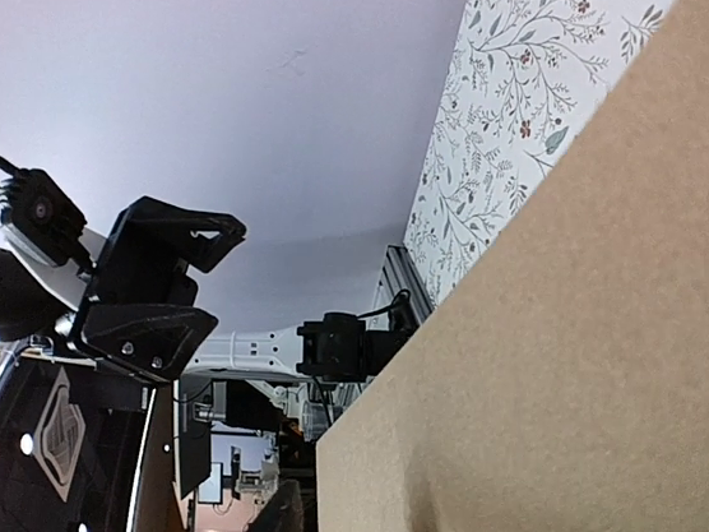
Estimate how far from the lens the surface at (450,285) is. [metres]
about 0.501m
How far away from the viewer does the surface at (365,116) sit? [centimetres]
about 61.4cm
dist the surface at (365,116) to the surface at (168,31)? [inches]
about 12.3in
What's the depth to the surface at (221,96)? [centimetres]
about 57.3cm
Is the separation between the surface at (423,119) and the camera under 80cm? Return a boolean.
true
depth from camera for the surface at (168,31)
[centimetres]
about 50.7cm
